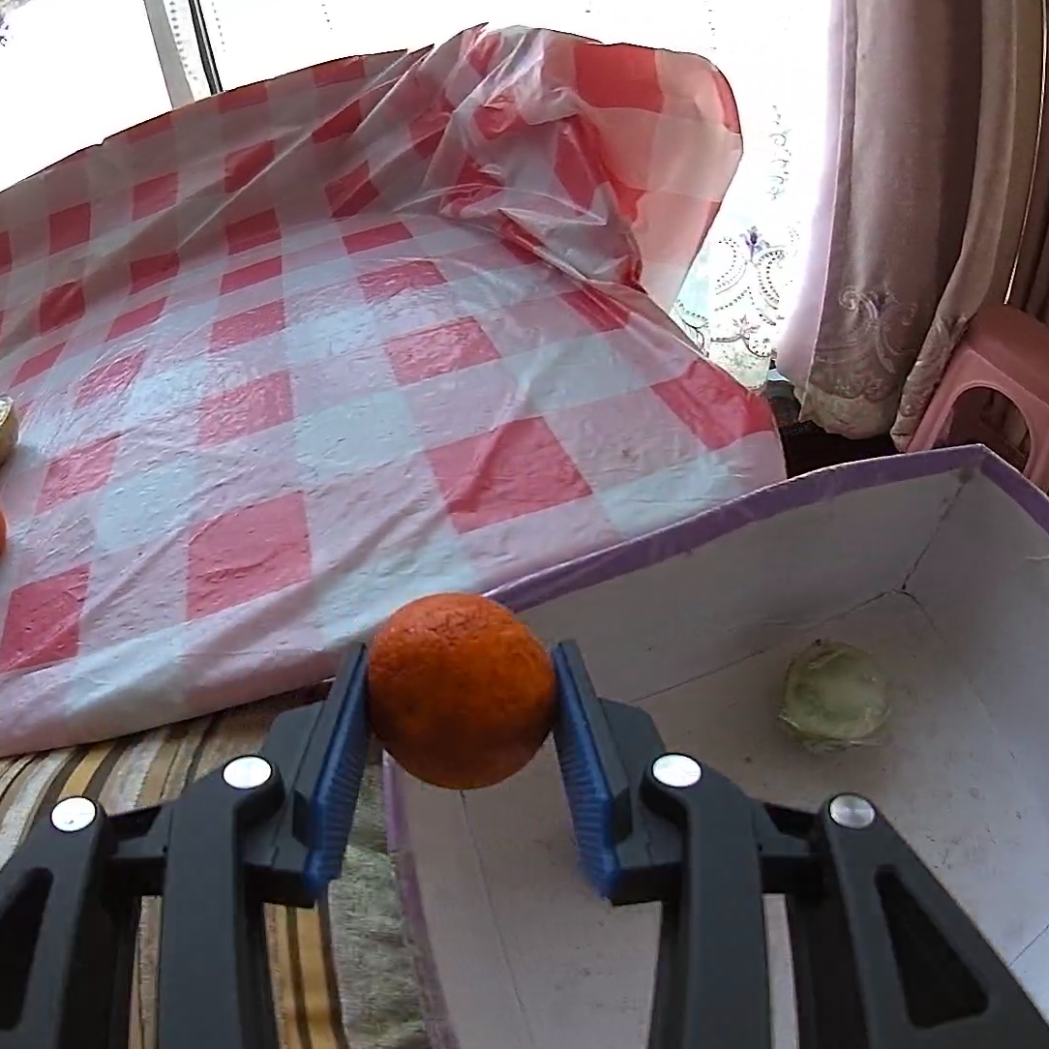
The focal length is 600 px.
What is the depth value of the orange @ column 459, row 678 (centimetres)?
Approx. 10.0 cm.

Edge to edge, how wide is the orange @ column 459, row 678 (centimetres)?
Approx. 3.4 cm.

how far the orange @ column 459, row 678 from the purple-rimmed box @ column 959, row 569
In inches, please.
Approx. 12.2 in.

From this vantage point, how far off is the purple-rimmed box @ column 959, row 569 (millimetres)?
Approx. 245 mm.

